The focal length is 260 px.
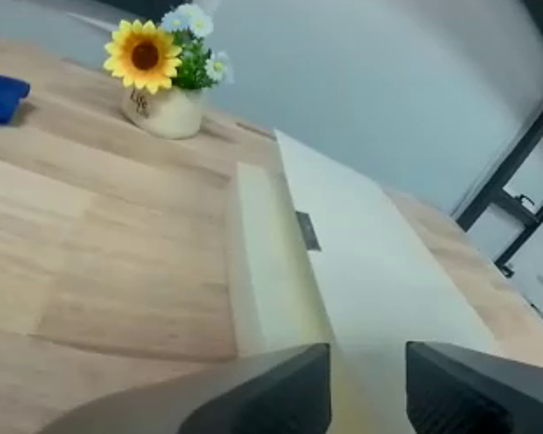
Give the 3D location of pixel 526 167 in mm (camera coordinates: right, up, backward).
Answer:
(1530, 328, -1099)

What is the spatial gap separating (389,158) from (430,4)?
65.3 cm

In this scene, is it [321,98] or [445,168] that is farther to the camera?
[445,168]

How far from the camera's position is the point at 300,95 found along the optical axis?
90.1cm

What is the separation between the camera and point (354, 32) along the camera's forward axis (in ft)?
2.500

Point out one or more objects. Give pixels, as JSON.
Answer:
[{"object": "case", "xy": [345, 275]}]

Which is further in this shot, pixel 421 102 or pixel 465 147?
pixel 465 147

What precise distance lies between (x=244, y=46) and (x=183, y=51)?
568mm

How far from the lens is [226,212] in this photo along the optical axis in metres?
0.305

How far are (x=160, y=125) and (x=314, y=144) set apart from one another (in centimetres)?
72.2

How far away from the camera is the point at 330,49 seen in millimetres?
801

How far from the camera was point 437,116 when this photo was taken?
94.2 centimetres

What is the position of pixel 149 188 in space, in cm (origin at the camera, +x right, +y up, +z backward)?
(-13.6, 3.1, -30.6)

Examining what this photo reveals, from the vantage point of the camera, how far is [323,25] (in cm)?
75.4

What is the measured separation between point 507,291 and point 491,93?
0.978m

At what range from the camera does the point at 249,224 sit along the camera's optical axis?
0.236 m

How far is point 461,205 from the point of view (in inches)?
50.14

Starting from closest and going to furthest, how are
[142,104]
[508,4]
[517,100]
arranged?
[142,104], [508,4], [517,100]
